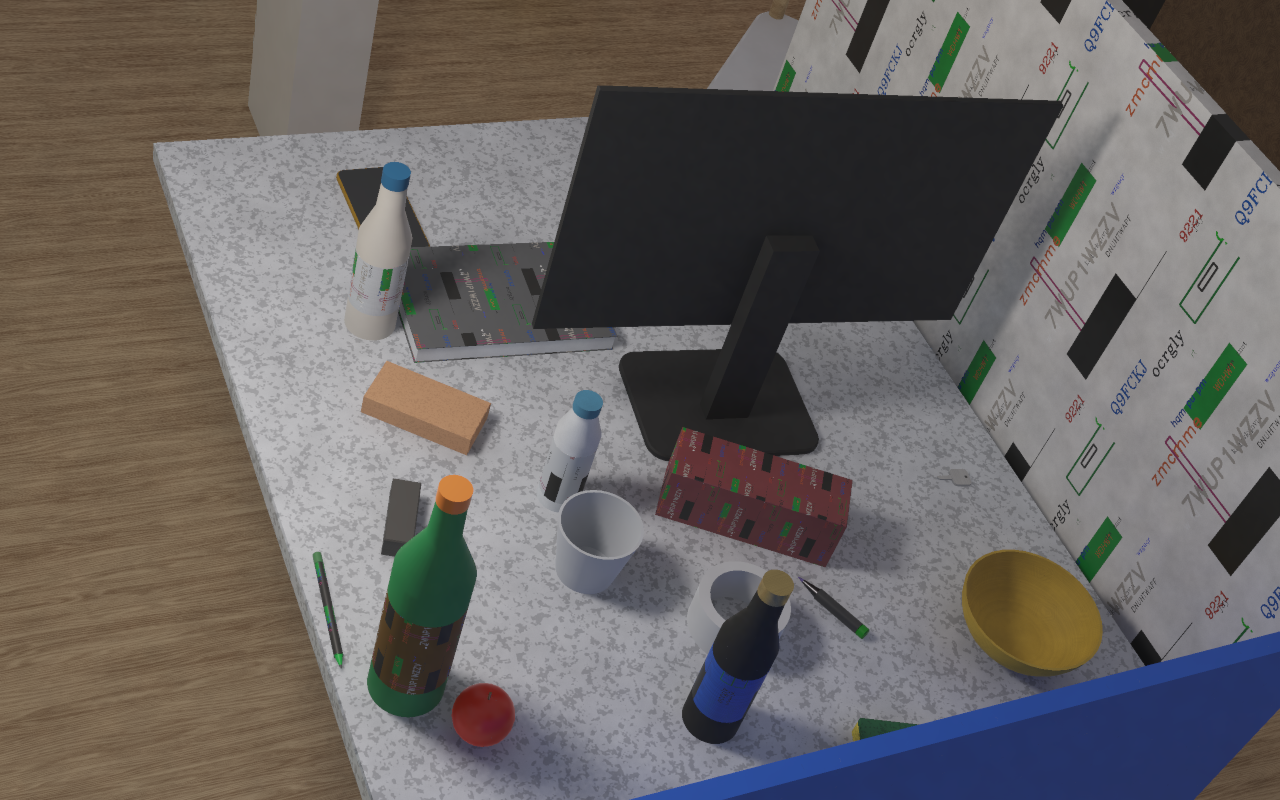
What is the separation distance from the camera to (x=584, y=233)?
1709 millimetres

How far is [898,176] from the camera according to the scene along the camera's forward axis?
1.771 metres

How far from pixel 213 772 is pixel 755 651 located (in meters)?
1.013

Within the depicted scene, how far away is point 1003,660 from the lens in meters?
1.770

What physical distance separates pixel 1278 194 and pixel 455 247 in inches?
37.25

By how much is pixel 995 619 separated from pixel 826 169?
21.40 inches

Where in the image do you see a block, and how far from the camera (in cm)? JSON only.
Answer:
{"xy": [400, 515], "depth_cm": 172.6}

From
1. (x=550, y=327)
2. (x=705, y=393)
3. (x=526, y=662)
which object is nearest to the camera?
(x=526, y=662)

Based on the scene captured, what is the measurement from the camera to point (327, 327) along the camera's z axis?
6.306 ft

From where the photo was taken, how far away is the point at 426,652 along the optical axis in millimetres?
1518

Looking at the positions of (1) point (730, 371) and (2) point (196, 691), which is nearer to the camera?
(1) point (730, 371)

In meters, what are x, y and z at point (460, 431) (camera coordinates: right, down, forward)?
(-0.198, 0.035, 1.825)

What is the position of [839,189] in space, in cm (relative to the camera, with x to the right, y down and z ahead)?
(21.2, -22.4, 176.1)

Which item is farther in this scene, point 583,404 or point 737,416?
point 737,416

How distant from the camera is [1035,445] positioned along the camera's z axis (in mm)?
2009

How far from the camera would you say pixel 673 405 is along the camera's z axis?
6.426 feet

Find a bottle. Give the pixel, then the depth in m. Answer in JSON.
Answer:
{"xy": [381, 259], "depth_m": 1.835}

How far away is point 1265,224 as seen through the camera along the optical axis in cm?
164.6

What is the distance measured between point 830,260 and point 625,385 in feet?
0.970
